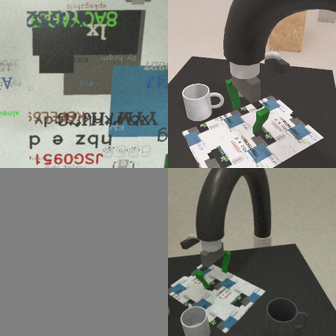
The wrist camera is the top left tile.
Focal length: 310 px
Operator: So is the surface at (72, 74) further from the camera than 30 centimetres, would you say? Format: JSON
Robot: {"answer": false}
